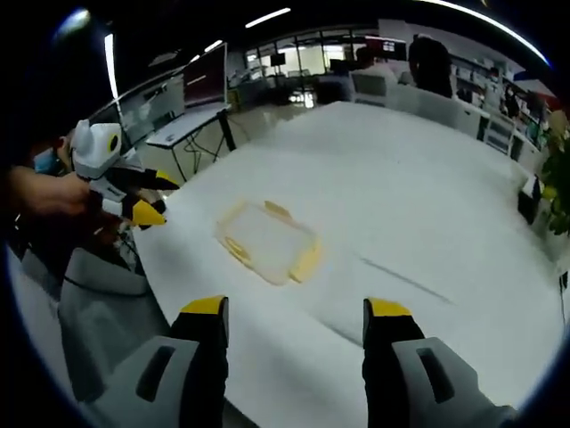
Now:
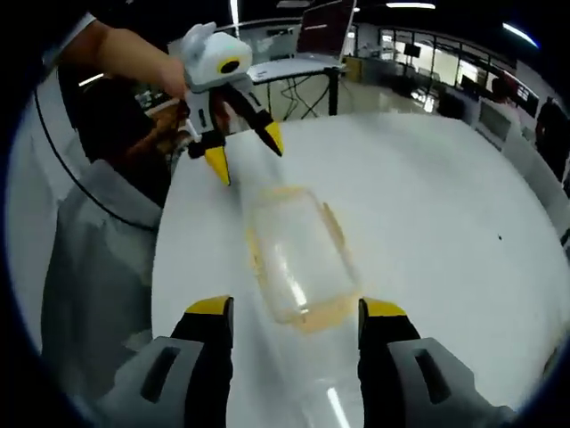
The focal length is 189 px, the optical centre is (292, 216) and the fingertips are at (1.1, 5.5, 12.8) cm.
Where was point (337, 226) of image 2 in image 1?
[281, 210]
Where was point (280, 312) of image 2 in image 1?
[274, 278]
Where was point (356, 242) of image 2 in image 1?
[298, 214]
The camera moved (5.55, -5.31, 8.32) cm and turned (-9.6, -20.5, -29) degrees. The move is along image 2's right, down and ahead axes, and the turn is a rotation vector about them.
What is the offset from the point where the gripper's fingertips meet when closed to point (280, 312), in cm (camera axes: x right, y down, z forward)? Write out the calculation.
Same point in image 1: (274, 278)
Lens distortion: too large to triangulate
Depth ≈ 18.0 cm
Right of the camera ≈ -1.3 cm
Down from the camera ≈ 10.0 cm
Offset = (right, down, depth) − fingertips = (-1.3, 10.0, 18.0) − (1.1, 5.5, 12.8) = (-2.4, 4.5, 5.2) cm
Between the fingers? no
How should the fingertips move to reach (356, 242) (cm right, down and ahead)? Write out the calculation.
Same point in image 1: (298, 214)
Lens distortion: small
With the camera's turn undone = (298, 214) rotated by (9.6, 20.5, 29) degrees = (376, 203)
Shift in y = 203 − 242 = -39 px
Pixels from centre = 203 − 216 = -13 px
Depth = (focal length × move down − pixels from centre × move ahead) ÷ shift = (189 × (-5.31) − (-13) × 8.32) ÷ (-39) = (-1003.59 − (-108.16)) ÷ (-39) = -895.43 ÷ (-39) = 23.0 cm
Right of the camera ≈ 8.1 cm
Down from the camera ≈ 3.3 cm
Offset = (right, down, depth) − fingertips = (8.1, 3.3, 23.0) − (1.1, 5.5, 12.8) = (7.0, -2.2, 10.2) cm
Between the fingers? no
